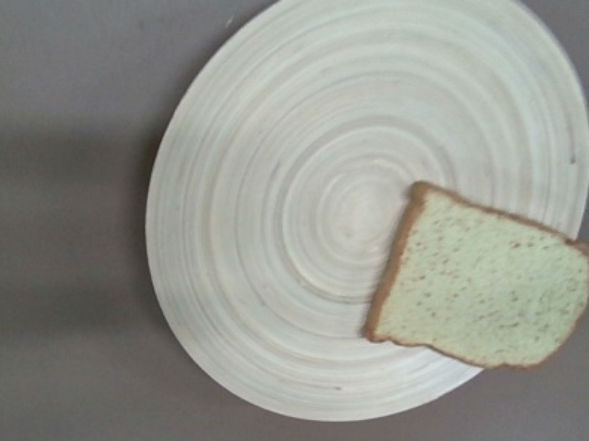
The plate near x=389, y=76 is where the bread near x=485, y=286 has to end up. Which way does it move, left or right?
left

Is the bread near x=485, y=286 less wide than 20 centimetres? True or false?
true

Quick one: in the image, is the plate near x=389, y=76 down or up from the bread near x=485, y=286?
up

